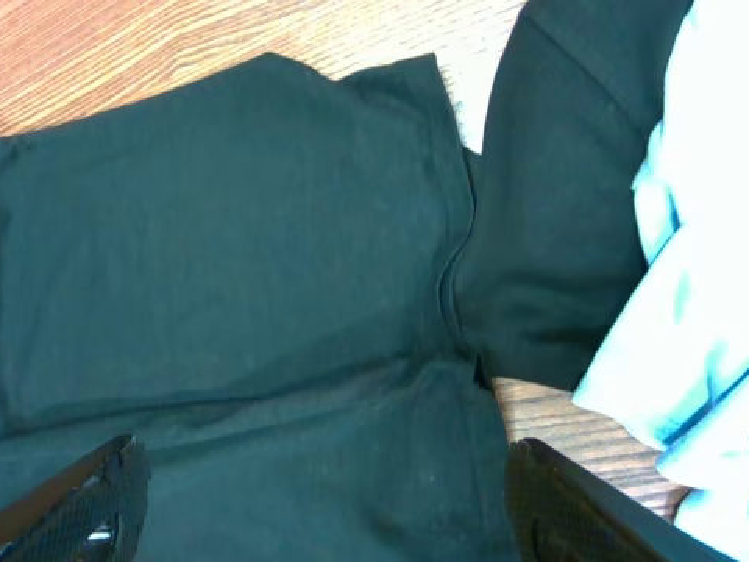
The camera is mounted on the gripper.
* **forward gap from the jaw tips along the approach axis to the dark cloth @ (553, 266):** 15 centimeters.
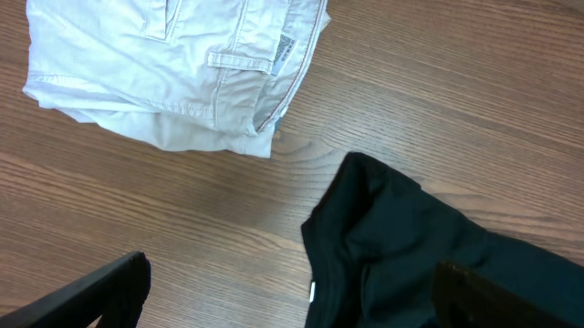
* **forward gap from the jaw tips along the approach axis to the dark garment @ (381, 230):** 22 centimeters.
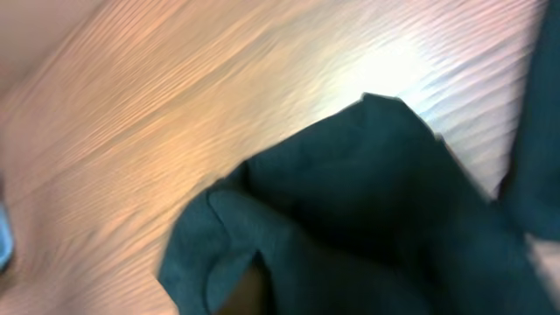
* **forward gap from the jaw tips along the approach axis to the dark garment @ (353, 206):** 10 centimeters.
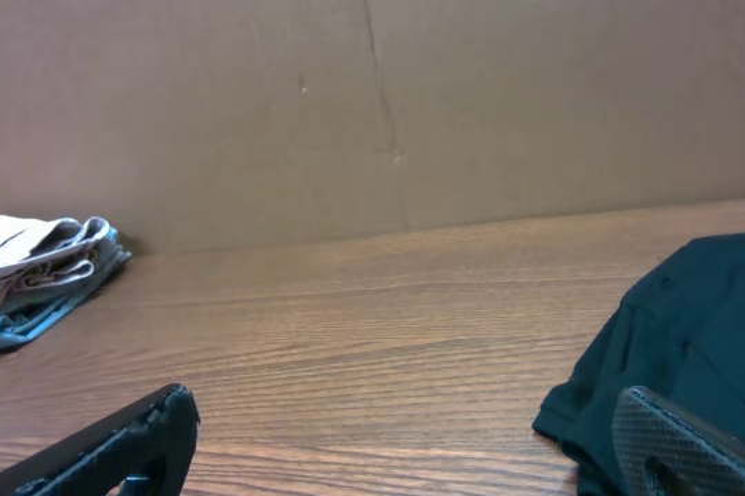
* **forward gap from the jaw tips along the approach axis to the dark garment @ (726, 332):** 19 centimeters.
